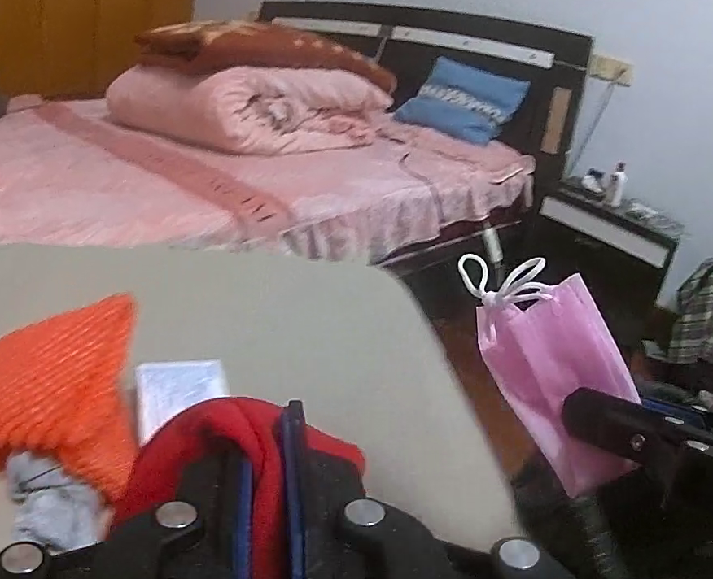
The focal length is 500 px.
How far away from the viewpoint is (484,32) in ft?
6.049

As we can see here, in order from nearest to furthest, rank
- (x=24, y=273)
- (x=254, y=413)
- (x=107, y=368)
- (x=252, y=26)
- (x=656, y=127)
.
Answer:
(x=254, y=413) < (x=107, y=368) < (x=24, y=273) < (x=252, y=26) < (x=656, y=127)

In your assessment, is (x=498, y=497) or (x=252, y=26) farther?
(x=252, y=26)

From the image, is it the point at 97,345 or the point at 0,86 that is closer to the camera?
the point at 97,345

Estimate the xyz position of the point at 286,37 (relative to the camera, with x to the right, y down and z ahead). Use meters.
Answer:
(-0.164, -0.666, 1.191)

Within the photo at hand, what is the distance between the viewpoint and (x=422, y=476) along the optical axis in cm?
31.1

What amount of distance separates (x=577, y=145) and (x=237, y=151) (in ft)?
4.371

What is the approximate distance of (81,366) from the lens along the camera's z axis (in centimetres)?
21.7

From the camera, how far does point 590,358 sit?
0.173 meters

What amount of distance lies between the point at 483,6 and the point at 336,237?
1.484 meters

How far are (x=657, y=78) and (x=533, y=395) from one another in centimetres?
187.3

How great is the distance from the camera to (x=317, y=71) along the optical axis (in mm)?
1292

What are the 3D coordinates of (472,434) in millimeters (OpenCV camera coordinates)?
(91, 108, 361)

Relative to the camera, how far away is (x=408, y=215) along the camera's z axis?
1236mm

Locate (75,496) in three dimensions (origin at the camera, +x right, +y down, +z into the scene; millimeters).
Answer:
(-135, 105, 203)

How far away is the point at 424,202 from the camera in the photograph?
4.176ft

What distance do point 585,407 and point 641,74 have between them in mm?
1884

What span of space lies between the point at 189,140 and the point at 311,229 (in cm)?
49.1

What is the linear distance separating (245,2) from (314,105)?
1988 millimetres

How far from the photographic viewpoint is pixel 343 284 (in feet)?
1.757

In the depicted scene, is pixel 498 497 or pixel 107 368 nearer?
pixel 107 368

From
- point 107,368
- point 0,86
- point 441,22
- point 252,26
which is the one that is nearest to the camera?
point 107,368

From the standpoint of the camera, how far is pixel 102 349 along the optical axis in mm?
231
